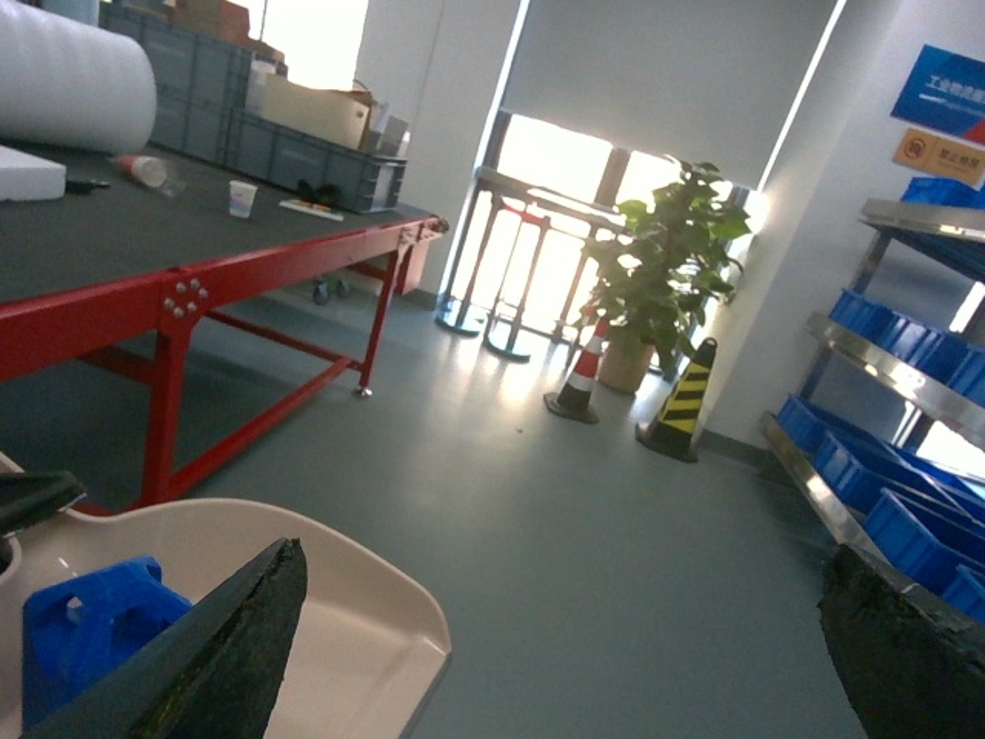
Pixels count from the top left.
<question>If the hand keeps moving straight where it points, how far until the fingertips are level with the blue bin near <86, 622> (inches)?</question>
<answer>2.6 in</answer>
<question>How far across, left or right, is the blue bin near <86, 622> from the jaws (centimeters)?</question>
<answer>left: 15.9 cm</answer>
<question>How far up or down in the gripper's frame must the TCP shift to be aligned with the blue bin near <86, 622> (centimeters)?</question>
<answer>down: 11.3 cm</answer>
